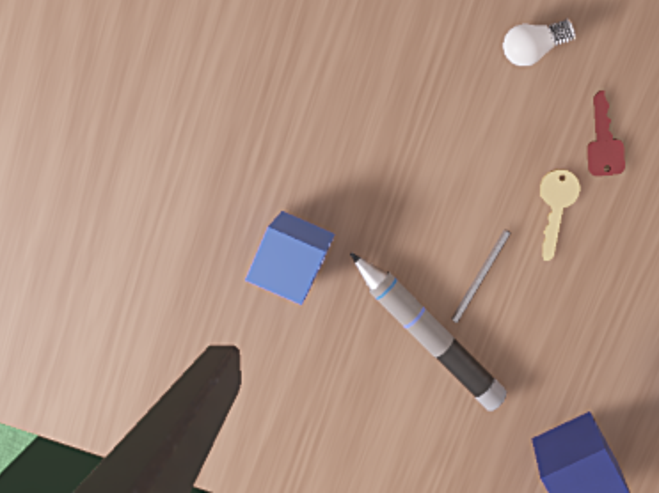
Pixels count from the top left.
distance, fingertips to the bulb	0.233 m
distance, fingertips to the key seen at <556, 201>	0.243 m
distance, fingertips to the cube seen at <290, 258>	0.226 m
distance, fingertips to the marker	0.242 m
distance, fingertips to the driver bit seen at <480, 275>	0.243 m
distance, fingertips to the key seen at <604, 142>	0.250 m
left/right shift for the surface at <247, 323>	0.107 m to the left
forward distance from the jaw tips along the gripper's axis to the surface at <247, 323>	0.244 m
